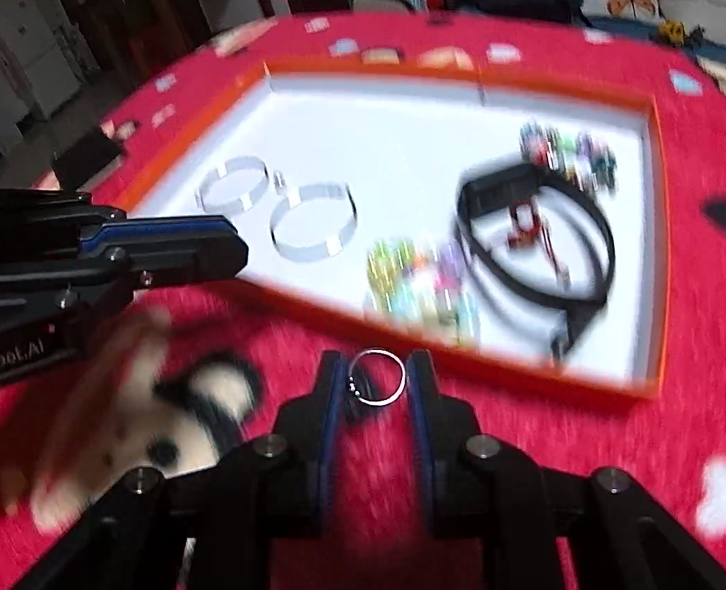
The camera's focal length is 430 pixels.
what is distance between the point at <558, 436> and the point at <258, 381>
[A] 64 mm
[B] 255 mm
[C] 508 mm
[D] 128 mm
[D] 128 mm
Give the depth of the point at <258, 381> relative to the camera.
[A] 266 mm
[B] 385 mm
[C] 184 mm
[C] 184 mm
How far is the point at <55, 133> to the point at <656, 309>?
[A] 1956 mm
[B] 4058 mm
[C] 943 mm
[B] 4058 mm
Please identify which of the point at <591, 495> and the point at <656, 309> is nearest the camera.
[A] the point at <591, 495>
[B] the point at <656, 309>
[A] the point at <591, 495>
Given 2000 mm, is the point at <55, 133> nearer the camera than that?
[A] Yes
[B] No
[B] No
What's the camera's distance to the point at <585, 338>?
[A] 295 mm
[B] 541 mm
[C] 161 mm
[C] 161 mm
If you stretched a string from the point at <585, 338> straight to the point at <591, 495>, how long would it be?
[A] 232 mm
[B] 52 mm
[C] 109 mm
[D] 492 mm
[C] 109 mm
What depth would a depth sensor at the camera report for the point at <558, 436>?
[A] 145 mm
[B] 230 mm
[A] 145 mm
